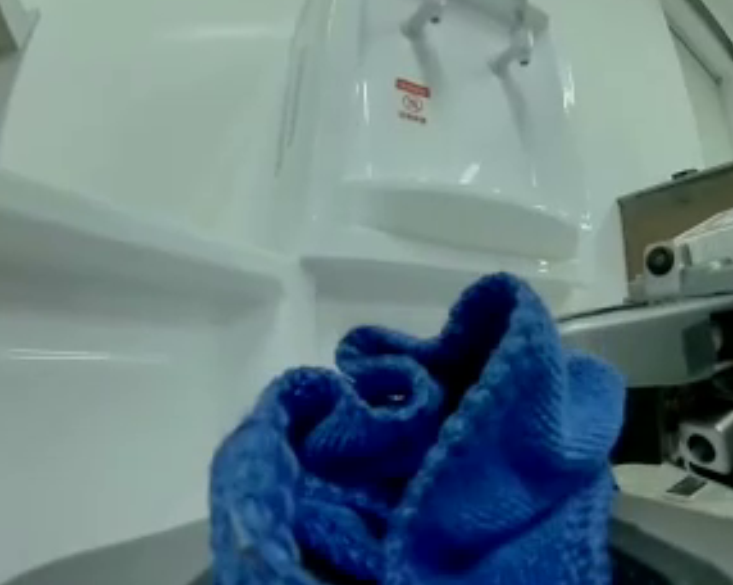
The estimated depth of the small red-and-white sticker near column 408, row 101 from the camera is 32.7 cm.
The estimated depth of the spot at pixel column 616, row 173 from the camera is 92.4 cm.
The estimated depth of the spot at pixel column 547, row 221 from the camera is 29.6 cm.
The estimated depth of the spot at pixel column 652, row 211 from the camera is 81.0 cm.
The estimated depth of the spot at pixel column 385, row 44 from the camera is 32.4 cm.
